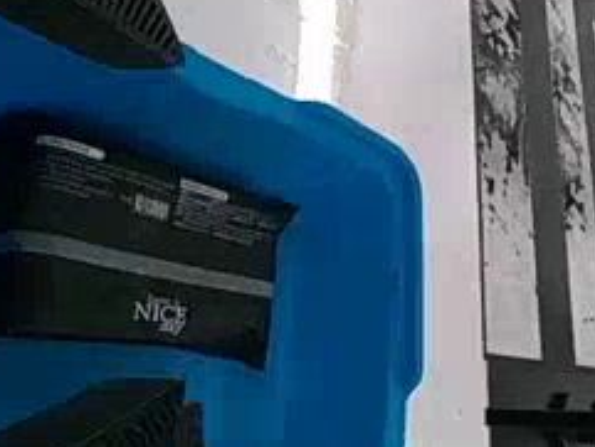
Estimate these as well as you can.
Question: What's the straight distance from the point at <159, 233> over to the flat black packet at <114, 277>? No need to be exact.
Answer: 3 cm

Question: Compute the depth of the flat black packet at <114, 277> in camera coordinates. No need to be exact.
Answer: 22 cm

Question: How far is the point at <186, 164> from where the picture was taken? No need to be exact.
Answer: 27 cm

